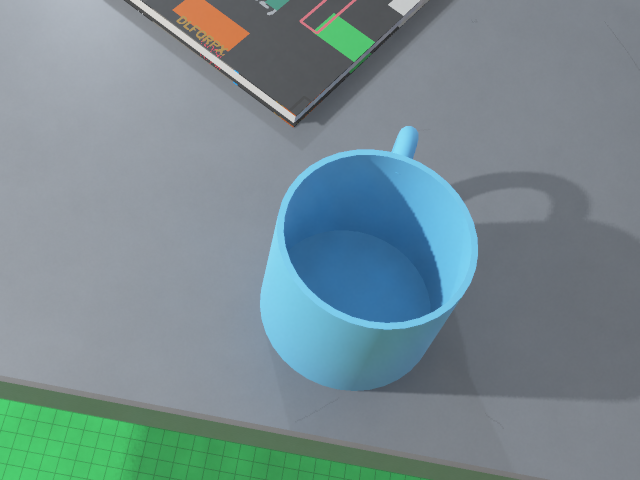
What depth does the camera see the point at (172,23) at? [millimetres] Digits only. 537
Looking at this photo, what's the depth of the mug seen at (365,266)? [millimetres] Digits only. 490
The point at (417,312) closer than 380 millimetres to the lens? no
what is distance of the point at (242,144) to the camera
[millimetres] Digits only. 519
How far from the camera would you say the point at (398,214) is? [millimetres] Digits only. 474
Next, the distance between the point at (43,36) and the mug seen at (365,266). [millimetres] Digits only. 225
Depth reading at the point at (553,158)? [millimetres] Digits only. 547
